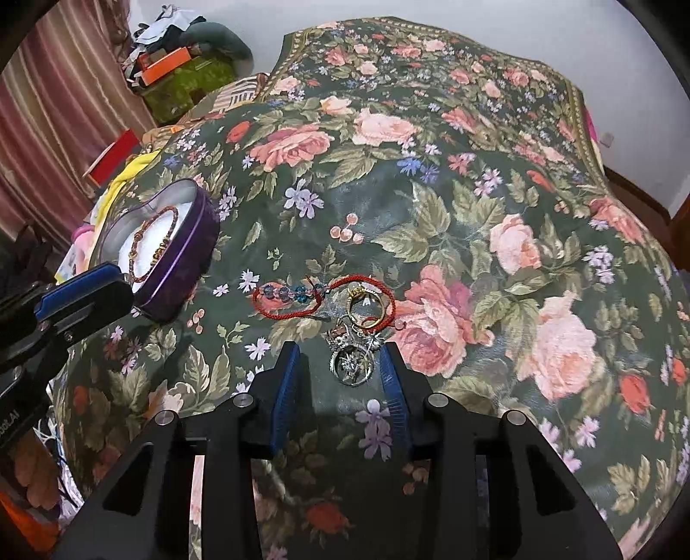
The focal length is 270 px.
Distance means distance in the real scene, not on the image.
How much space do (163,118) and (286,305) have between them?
1820mm

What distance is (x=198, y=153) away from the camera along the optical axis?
0.767 ft

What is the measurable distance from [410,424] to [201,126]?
0.346 m

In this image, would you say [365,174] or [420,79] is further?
[420,79]

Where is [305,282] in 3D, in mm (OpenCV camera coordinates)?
(-18, -1, 153)

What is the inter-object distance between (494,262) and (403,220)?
0.057m

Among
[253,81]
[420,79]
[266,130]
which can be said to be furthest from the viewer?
[253,81]

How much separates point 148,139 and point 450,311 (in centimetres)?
106.3

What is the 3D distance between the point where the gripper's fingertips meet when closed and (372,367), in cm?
1.7

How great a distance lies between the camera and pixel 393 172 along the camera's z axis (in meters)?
0.148

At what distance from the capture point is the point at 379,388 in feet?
0.394

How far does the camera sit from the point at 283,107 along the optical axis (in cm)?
20.3

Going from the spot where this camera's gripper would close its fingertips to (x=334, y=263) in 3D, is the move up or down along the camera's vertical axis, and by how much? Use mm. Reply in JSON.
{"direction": "up", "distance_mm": 49}

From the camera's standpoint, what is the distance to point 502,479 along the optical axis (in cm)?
4.7

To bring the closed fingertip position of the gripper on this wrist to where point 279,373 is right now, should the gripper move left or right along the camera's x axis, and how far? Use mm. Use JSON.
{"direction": "left", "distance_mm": 22}

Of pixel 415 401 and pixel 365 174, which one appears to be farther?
pixel 365 174

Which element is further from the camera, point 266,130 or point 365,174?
point 266,130

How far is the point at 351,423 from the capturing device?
113 millimetres

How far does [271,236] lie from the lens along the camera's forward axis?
163 millimetres

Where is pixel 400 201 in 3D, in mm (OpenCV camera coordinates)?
(37, -48, 145)

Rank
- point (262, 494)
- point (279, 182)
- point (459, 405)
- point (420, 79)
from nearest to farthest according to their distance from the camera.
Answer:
point (459, 405)
point (262, 494)
point (279, 182)
point (420, 79)

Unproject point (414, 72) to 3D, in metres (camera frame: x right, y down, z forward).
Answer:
(0.146, -0.400, 0.367)

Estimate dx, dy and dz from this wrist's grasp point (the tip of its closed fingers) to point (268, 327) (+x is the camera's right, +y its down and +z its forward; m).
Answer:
(-0.038, -0.013, 0.012)

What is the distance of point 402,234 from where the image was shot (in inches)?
5.59

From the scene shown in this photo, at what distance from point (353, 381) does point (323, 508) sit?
6.7 cm

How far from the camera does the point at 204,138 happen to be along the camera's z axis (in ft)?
0.798

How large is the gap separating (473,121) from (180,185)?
12.75 inches
